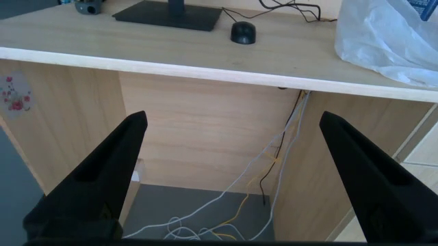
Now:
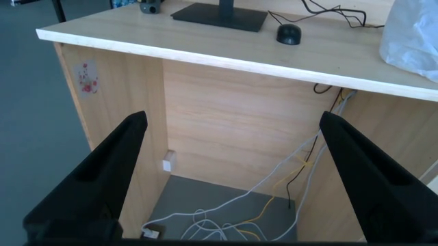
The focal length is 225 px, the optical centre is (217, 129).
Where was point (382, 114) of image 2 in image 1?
[342, 108]
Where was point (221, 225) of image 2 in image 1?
[197, 231]
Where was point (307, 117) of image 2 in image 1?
[273, 113]
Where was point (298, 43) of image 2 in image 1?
[253, 42]
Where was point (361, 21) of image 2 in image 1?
[316, 15]
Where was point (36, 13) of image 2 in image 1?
out of view
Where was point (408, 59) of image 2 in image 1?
[362, 56]
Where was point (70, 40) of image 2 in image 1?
out of view
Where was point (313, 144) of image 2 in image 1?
[282, 140]
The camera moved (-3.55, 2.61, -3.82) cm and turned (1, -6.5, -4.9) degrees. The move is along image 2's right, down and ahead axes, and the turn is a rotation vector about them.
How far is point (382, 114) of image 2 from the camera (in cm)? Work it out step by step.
Same point in image 1: (342, 108)
Lens distortion: small
Without the rotation = (342, 108) rotated by (-1, 6.5, 4.9) degrees = (379, 123)
Shift in y = 123 - 114 = 9 px, too small to triangulate
Depth by eye: about 61.0 cm
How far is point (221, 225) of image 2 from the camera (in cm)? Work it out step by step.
Same point in image 1: (197, 231)
Lens distortion: small
Without the rotation = (197, 231) rotated by (-1, 6.5, 4.9) degrees = (214, 234)
Shift in y = 234 - 225 = 9 px, too small to triangulate
Depth by eye: about 112.7 cm
